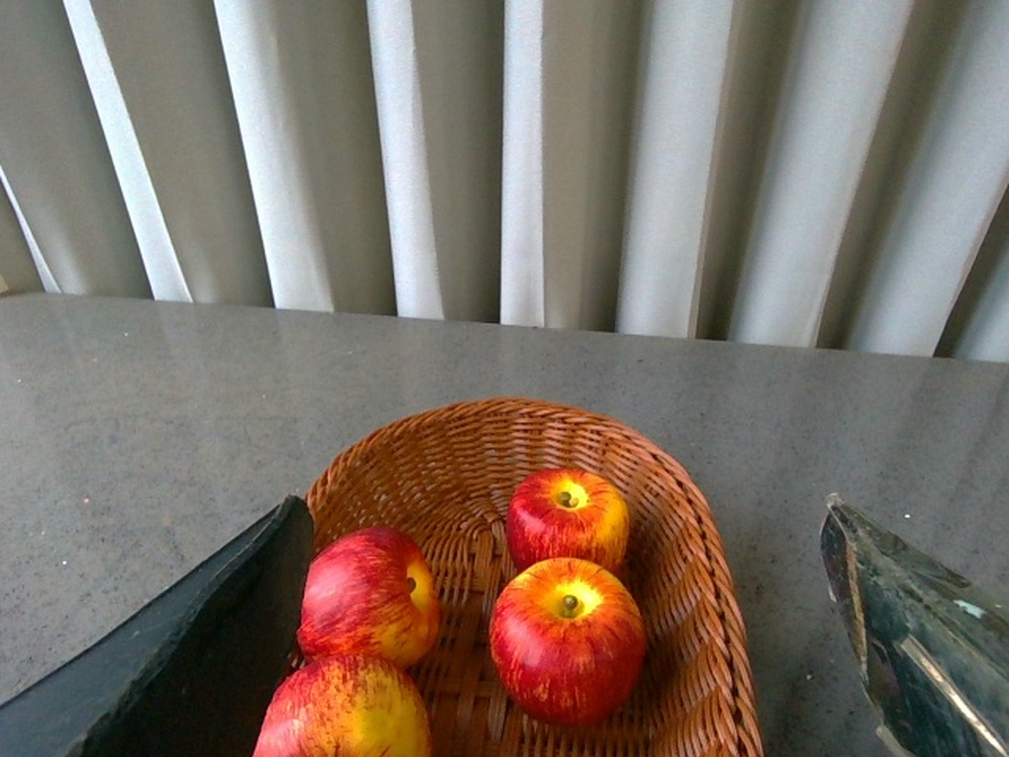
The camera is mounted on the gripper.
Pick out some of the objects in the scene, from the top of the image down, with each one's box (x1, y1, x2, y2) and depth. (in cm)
1. white curtain: [0, 0, 1009, 361]; 57.9 cm
2. brown wicker basket: [307, 397, 763, 757]; 43.7 cm
3. red apple: [506, 468, 629, 574]; 33.4 cm
4. red apple: [296, 527, 440, 667]; 28.2 cm
5. red apple: [490, 558, 646, 725]; 26.3 cm
6. red apple: [254, 654, 432, 757]; 23.2 cm

